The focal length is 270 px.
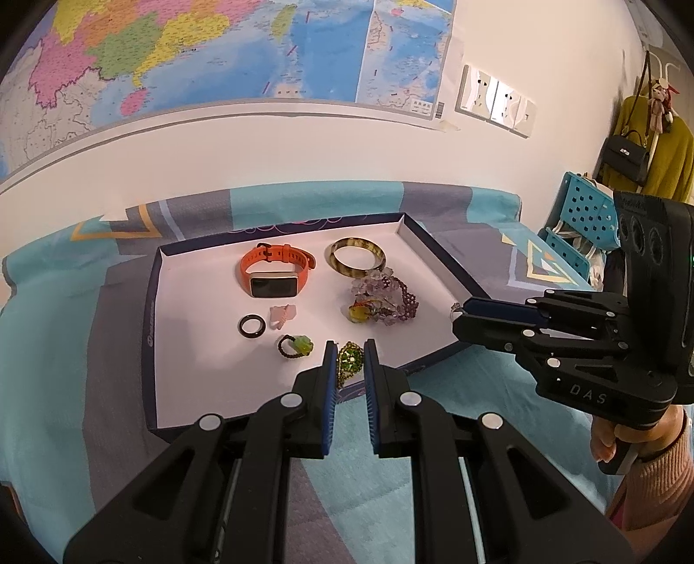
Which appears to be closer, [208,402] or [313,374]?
[313,374]

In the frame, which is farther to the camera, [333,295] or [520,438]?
[333,295]

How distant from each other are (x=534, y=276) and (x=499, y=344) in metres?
0.288

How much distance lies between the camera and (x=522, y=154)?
1.531 ft

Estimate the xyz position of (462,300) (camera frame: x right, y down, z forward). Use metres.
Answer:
(0.122, 0.021, 0.267)

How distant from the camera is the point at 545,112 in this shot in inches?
15.77

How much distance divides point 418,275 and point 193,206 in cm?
27.9

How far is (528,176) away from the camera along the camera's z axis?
1.718ft

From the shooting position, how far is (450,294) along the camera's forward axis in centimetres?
27.7

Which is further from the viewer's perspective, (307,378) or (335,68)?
(335,68)

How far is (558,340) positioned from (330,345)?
0.383ft

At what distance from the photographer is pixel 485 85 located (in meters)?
0.320

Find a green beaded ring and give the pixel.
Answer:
(349,359)

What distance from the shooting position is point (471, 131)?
0.385 meters

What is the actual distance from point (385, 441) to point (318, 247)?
0.246 metres

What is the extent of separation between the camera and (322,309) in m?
0.234

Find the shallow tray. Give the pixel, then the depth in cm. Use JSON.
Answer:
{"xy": [150, 329], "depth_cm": 15.9}

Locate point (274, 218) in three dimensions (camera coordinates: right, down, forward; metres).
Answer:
(-0.095, -0.080, 0.331)

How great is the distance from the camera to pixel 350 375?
12.5 centimetres
